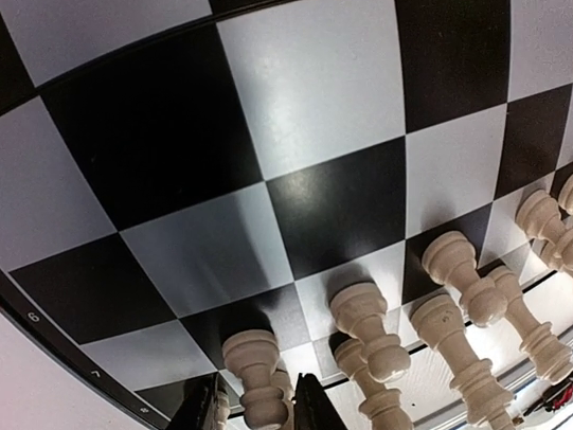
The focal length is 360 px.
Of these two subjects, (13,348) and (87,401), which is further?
(87,401)

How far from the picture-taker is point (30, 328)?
0.254 feet

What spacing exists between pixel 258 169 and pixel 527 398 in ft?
2.213

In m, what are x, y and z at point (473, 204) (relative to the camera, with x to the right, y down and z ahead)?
(0.053, -0.003, 0.093)

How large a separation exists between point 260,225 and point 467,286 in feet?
0.189

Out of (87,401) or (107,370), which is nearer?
(107,370)

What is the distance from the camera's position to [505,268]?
119mm

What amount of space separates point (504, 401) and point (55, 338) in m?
0.130

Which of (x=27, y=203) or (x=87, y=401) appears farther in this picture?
(x=87, y=401)

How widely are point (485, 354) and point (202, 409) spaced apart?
240mm

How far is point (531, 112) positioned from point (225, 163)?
0.265ft

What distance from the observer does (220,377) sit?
111 millimetres

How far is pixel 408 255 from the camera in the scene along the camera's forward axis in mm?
98

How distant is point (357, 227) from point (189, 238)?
0.039m

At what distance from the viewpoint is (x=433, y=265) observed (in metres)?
0.095

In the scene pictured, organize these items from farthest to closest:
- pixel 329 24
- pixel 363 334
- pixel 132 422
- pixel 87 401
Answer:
pixel 132 422 → pixel 87 401 → pixel 363 334 → pixel 329 24

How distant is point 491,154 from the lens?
0.275 feet

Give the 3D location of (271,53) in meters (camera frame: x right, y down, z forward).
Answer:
(-0.002, -0.027, 0.055)

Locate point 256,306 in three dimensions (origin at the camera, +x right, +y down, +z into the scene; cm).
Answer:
(-0.8, 2.4, 9.2)

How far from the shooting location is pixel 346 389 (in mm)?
183

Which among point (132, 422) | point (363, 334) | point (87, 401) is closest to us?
point (363, 334)

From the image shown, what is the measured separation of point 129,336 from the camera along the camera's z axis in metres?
0.088

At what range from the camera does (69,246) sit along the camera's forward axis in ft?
0.217
